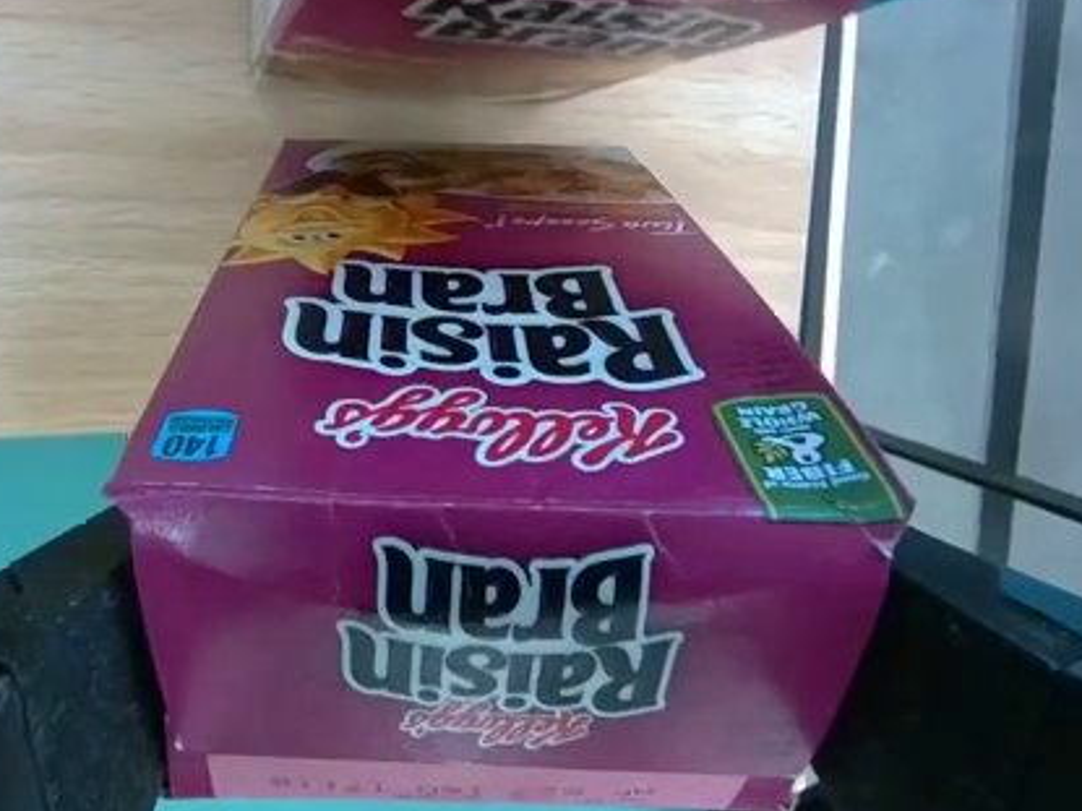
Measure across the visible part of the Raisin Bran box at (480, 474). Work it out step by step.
Real span ≈ 6.8 cm
Edges: (121, 465), (901, 486)
Apparent span = √((901 - 121)² + (486 - 465)²) = 780 px
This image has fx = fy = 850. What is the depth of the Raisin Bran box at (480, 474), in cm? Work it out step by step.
Depth = focal length · real span / apparent span = 850 · 6.8 / 780 = 7.4 cm
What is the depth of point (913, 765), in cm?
7.3
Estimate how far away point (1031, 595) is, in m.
0.069
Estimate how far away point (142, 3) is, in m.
0.181
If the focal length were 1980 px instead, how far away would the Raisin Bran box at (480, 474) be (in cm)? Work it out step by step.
Depth = focal length · real span / apparent span = 1980 · 6.8 / 780 = 17.3 cm
